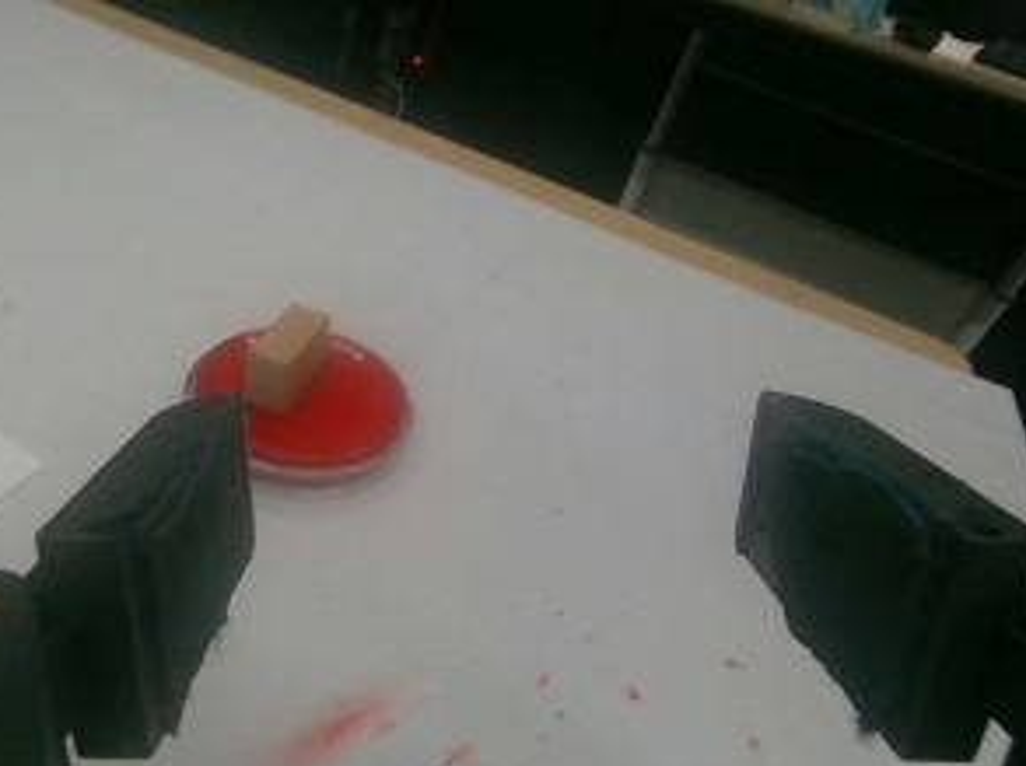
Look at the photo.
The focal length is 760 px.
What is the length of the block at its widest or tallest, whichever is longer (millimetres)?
~40 millimetres
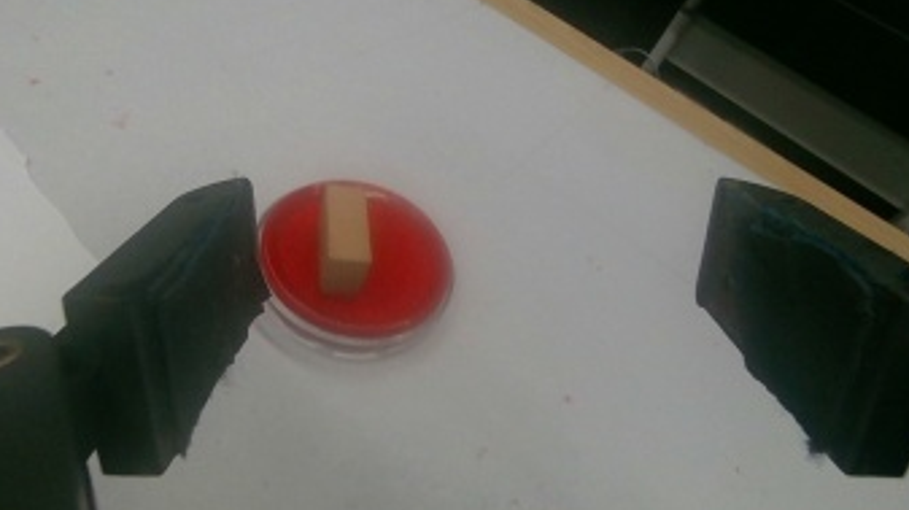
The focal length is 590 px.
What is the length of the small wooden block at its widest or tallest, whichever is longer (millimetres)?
~41 millimetres
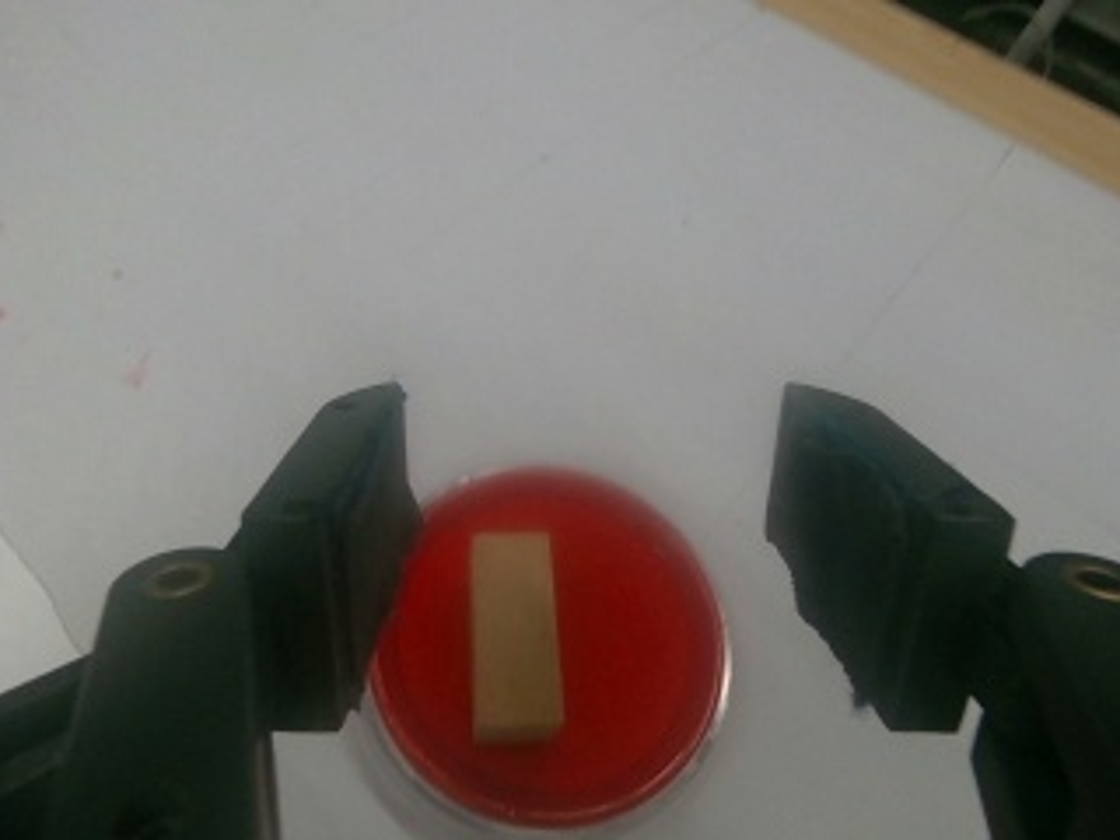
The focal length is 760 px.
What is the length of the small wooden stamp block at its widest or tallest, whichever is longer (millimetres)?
~36 millimetres
